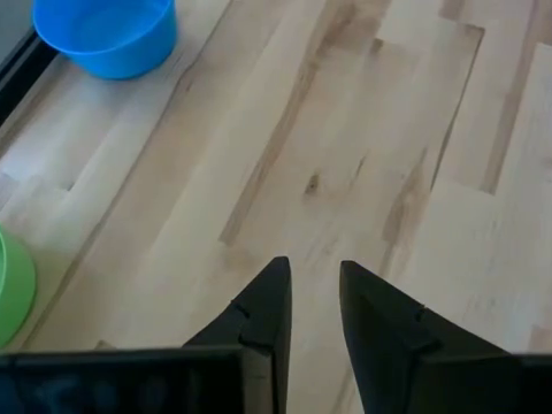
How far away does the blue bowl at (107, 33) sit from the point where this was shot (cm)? Maybe 35.7 centimetres.
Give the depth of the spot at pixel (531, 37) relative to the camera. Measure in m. That's 0.314 metres.
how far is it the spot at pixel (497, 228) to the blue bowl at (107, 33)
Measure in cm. It's about 37.8 centimetres.
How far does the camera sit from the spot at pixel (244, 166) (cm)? Around 29.6 centimetres.
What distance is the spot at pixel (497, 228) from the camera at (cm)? Estimated at 26.0 centimetres.
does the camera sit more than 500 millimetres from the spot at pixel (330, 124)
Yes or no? No
